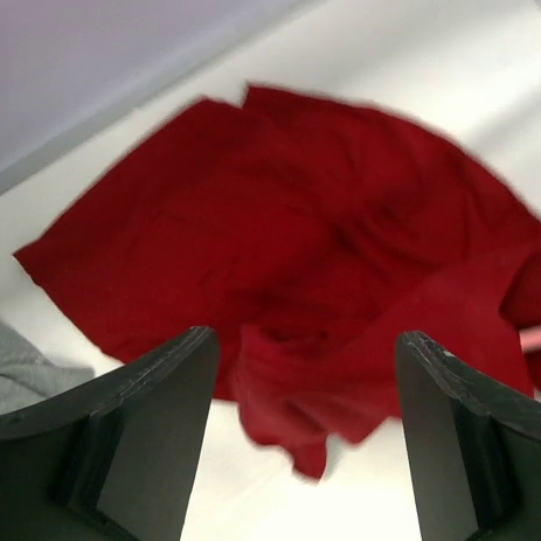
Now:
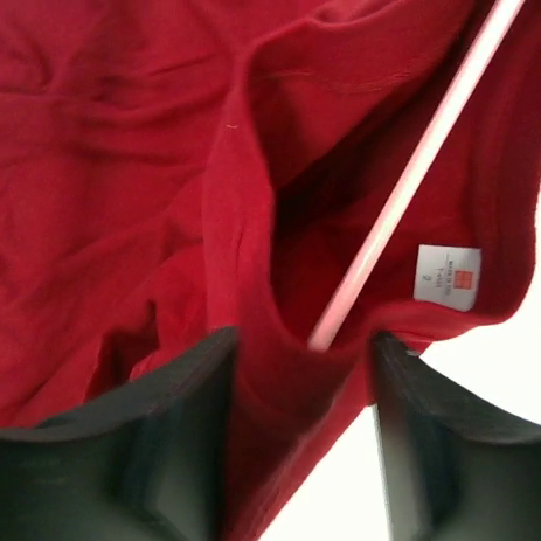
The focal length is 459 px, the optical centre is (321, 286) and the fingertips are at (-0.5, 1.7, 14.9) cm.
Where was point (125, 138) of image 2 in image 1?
[371, 248]
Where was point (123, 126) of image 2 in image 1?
[375, 241]
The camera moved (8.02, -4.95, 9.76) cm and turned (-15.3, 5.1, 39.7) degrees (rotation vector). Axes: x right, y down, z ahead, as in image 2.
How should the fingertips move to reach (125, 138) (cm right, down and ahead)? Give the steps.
Match in image 1: (371, 248)
Lens distortion: small
Without the rotation = (371, 248) rotated by (15.3, -5.1, -39.7) degrees = (254, 118)
Shift in x = 254 - 125 = 129 px
Pixels from centre = 254 - 321 = -67 px
Depth = (focal length * move right - pixels from centre * move ahead) / shift = (459 * 8.02 - (-67) * 9.76) / 129 = (3681.18 - (-653.92)) / 129 = 4335.1 / 129 = 33.6 cm
Right of the camera ~ -14.5 cm
Down from the camera ~ -11.0 cm
From the fingertips = (right, down, depth) - fingertips = (-14.5, -11.0, 33.6) - (-0.5, 1.7, 14.9) = (-14.0, -12.7, 18.7) cm
If I closed now, would that point be between the fingertips? no
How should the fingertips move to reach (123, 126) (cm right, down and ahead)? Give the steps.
Match in image 1: (375, 241)
Lens distortion: small
Without the rotation = (375, 241) rotated by (15.3, -5.1, -39.7) degrees = (252, 109)
Shift in x = 252 - 123 = 129 px
Pixels from centre = 252 - 321 = -69 px
Depth = (focal length * move right - pixels from centre * move ahead) / shift = (459 * 8.02 - (-69) * 9.76) / 129 = (3681.18 - (-673.44)) / 129 = 4354.62 / 129 = 33.8 cm
Right of the camera ~ -14.7 cm
Down from the camera ~ -11.9 cm
From the fingertips = (right, down, depth) - fingertips = (-14.7, -11.9, 33.8) - (-0.5, 1.7, 14.9) = (-14.2, -13.6, 18.9) cm
If I closed now, would that point be between the fingertips? no
